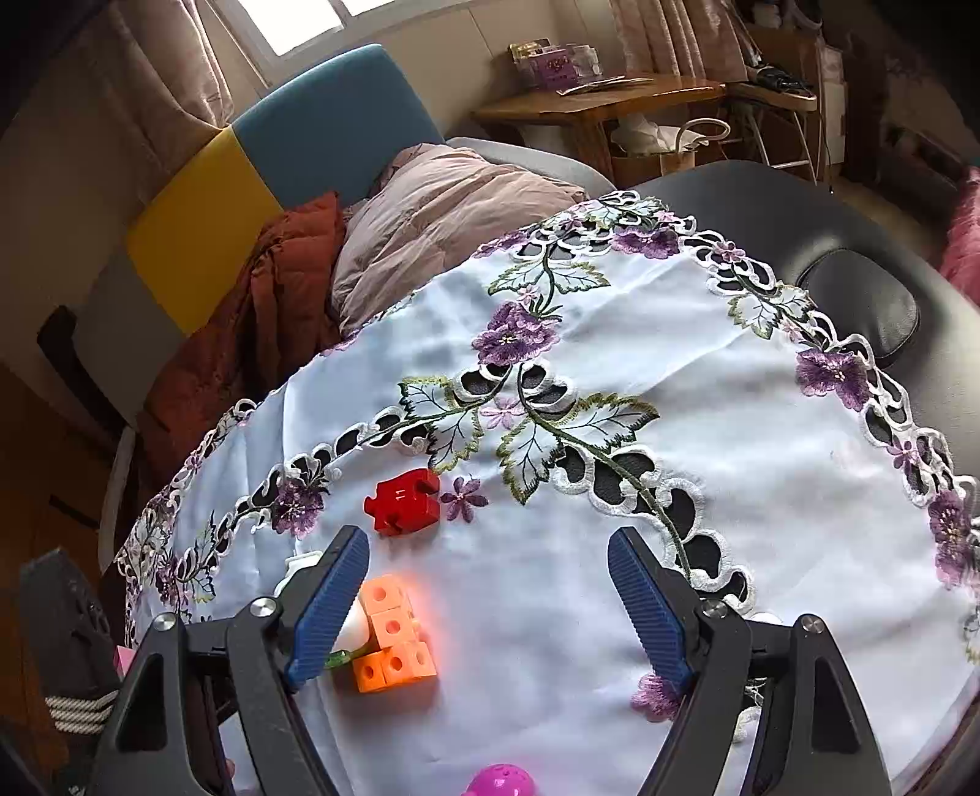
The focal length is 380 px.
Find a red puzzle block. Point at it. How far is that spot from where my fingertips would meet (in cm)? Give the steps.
Where the fingertips would meet: pixel (490, 532), depth ≈ 12.9 cm
Red puzzle block: pixel (403, 507), depth ≈ 21.0 cm
Ahead = object depth - fingertip depth = 21.0 - 12.9 = 8.1 cm
Right of the fingertips ≈ -4.9 cm
Down from the fingertips ≈ 0.9 cm
Straight-line distance = √(ahead² + right² + down²) = √(8.1² + (-4.9)² + 0.9²) = 9.5 cm
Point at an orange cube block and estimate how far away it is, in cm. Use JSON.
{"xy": [369, 670], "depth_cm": 16.0}
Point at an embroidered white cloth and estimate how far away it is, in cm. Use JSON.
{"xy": [610, 360], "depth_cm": 22.5}
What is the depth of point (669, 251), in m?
0.257
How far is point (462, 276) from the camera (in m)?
0.324
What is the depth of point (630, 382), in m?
0.212
